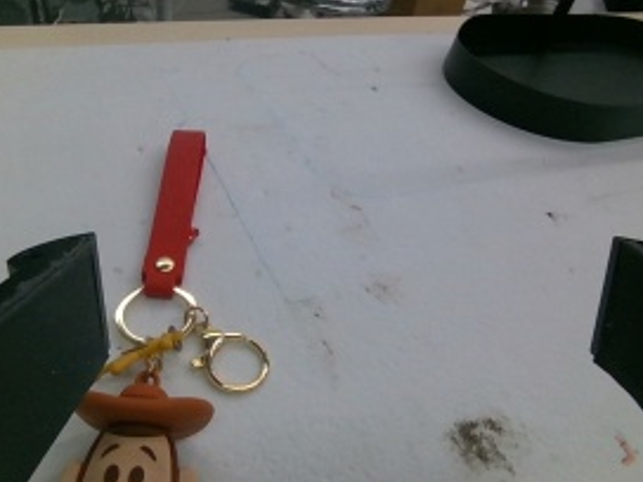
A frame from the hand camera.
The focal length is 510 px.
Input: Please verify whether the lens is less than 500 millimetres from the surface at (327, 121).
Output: Yes.
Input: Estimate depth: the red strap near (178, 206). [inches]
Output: 9.2 inches, roughly.
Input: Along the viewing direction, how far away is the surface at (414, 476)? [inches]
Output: Estimated at 6.8 inches.
